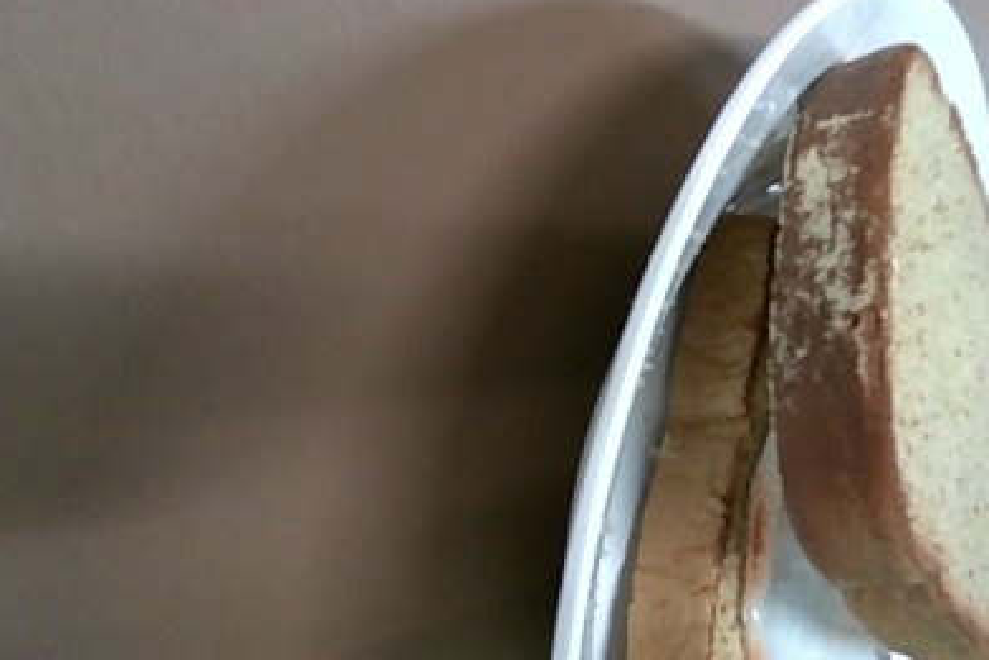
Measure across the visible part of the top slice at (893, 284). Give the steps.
Real size ~ 10.7 cm
Edge pixels: (880, 52), (914, 656)
Size in pixels = sqrt((914 - 880)**2 + (656 - 52)**2) = 605 px
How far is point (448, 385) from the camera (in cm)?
17.0
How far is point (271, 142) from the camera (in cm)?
13.7
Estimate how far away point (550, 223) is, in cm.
18.3
